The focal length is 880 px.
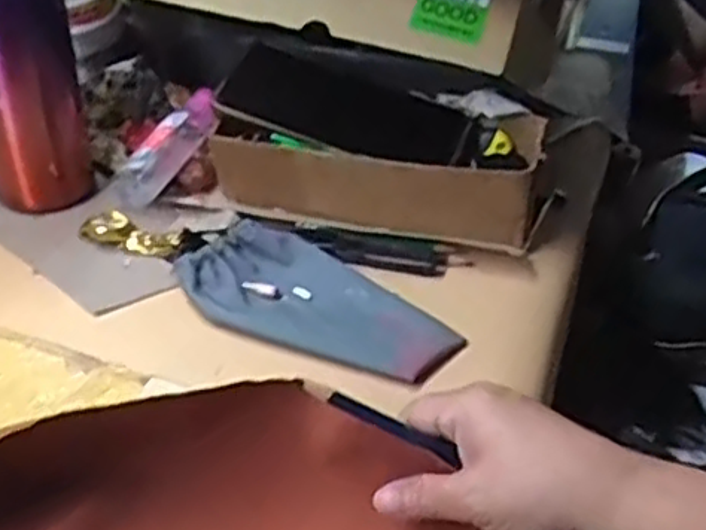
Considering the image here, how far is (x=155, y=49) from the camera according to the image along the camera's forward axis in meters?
0.713

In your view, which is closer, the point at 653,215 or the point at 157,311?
the point at 157,311

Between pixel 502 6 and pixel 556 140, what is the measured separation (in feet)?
0.585

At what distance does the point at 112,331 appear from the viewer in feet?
1.737

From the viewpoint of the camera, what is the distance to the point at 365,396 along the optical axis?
0.495 metres

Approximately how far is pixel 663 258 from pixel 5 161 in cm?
49.1

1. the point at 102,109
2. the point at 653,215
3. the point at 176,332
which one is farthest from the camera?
the point at 653,215

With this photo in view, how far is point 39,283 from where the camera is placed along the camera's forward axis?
1.832 ft

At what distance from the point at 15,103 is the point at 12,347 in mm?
172

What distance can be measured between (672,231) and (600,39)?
1.203ft

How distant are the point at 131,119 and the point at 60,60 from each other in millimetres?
90

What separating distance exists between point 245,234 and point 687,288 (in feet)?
1.063

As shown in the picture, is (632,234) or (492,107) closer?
(492,107)

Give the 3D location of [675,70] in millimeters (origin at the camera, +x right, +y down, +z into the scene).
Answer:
(433, -261, 1189)

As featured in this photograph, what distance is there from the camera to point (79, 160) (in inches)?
24.57

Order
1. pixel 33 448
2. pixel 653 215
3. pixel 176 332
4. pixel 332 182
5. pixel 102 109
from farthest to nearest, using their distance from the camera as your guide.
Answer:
pixel 653 215 > pixel 102 109 > pixel 332 182 > pixel 176 332 > pixel 33 448

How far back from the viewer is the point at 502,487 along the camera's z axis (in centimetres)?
36.3

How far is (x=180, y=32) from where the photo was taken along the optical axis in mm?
684

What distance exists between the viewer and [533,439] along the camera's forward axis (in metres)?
0.366

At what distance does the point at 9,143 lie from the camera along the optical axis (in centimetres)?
59.2

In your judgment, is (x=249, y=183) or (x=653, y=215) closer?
(x=249, y=183)

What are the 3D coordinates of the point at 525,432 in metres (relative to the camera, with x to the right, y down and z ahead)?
(0.072, 0.070, 0.369)

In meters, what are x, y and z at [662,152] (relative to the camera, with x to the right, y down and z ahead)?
(0.384, -0.140, 1.101)
